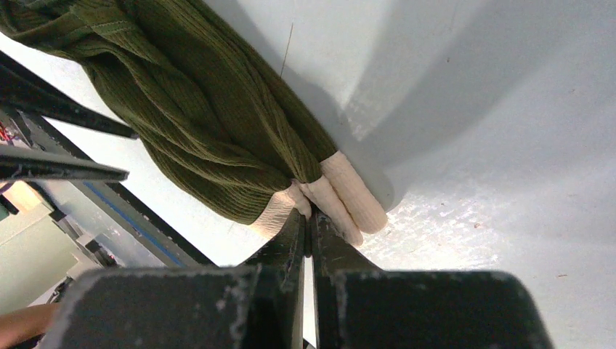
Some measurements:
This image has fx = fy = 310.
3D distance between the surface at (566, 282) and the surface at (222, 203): 136 millimeters
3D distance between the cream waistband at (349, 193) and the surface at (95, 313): 101 millimeters
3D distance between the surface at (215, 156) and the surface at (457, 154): 87 millimeters
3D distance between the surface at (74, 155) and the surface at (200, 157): 330 millimeters
